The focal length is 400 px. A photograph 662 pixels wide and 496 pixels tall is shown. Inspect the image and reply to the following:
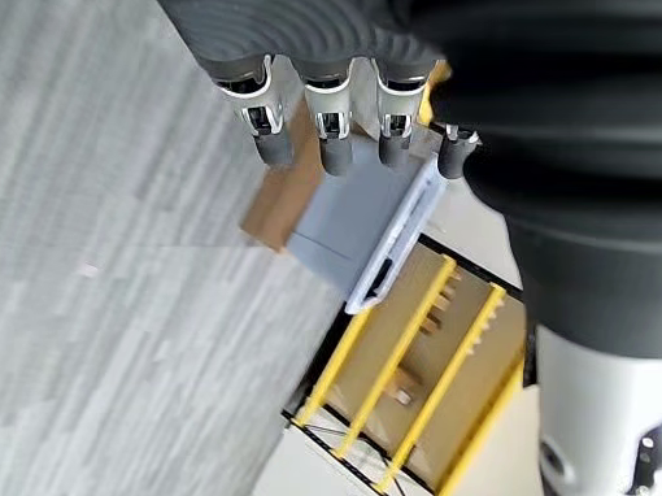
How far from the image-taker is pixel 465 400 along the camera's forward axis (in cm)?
208.5

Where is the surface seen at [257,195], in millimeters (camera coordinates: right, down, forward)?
(-182, -132, 1032)

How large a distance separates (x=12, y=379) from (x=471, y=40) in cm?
96.7

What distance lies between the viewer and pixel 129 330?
3.098 feet

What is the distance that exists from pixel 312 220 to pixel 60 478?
2.913ft

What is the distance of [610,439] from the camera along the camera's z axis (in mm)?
58

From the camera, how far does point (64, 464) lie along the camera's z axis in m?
1.022

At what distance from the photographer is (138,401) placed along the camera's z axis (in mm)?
1121

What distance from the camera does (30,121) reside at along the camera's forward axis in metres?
0.566

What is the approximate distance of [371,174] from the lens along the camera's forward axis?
93.1 cm

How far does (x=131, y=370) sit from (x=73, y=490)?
39.3 centimetres

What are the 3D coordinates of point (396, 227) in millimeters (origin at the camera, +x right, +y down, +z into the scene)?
(149, -46, 908)

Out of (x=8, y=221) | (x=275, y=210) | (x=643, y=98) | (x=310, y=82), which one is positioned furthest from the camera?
(x=275, y=210)

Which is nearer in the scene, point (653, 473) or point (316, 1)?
point (653, 473)

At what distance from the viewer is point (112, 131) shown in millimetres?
661

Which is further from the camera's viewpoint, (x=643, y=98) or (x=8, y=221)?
(x=8, y=221)

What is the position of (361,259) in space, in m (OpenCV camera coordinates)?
(0.073, 0.026, 0.951)

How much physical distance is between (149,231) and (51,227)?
7.18 inches

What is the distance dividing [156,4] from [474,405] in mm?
2126

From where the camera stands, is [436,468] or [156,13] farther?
[436,468]

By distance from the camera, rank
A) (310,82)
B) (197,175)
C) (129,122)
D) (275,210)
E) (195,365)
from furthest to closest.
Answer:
(195,365) → (275,210) → (197,175) → (129,122) → (310,82)

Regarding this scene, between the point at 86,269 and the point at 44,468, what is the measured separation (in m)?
0.552

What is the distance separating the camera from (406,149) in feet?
0.618
